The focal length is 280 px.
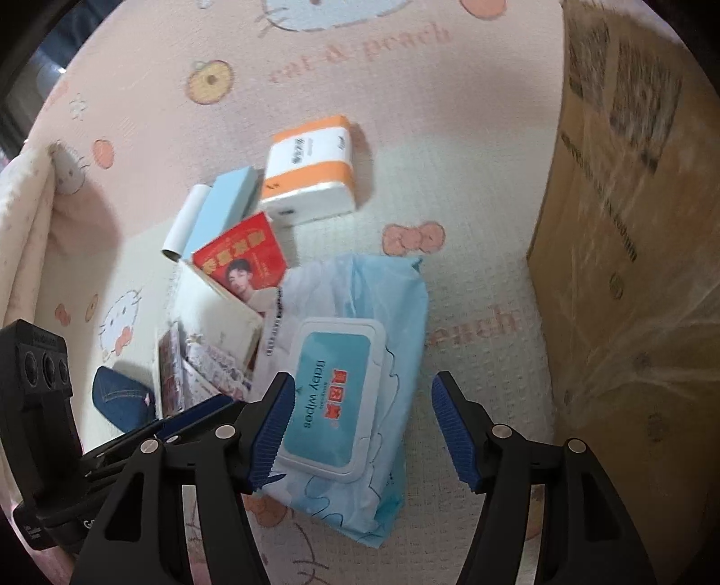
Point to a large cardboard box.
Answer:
(629, 269)

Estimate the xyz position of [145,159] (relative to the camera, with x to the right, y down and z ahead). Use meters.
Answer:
(-0.323, -0.215, 0.277)

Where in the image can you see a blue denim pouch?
(119, 400)

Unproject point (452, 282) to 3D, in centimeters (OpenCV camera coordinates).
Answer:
(7.0, -1.6, 20.5)

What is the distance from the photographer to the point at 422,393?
177 millimetres

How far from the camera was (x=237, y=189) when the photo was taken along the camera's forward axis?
285 mm

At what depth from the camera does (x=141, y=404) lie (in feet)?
0.671

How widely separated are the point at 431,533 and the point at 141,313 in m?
0.408

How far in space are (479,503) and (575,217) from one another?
0.175 meters

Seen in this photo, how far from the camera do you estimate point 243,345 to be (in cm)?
20.4

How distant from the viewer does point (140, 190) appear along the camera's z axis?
32.8cm

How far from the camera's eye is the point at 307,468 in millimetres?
135

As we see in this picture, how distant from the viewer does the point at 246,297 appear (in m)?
0.235

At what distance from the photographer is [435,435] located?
0.531 ft

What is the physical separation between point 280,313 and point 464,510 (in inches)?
7.28

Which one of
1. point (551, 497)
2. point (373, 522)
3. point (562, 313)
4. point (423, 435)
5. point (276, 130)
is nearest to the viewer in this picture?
point (551, 497)

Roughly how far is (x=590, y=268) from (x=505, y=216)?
0.466 ft

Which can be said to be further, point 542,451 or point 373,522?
point 373,522
